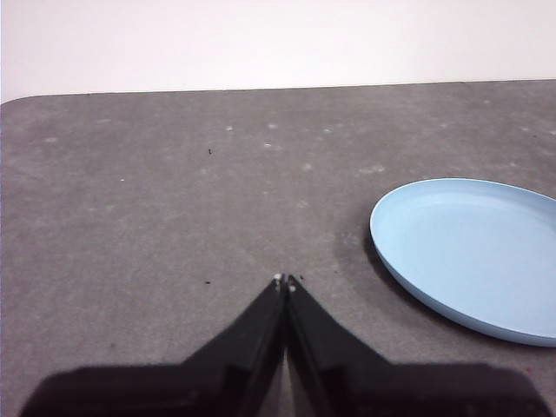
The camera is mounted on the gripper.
**Identify the one closer to the camera: the spot at pixel column 238, row 26 or the spot at pixel column 253, row 266.**
The spot at pixel column 253, row 266

**depth from camera for the spot at pixel column 430, row 232**
14.1 inches

**I'd like the distance from the camera to the plate near column 473, row 252.**
13.3 inches

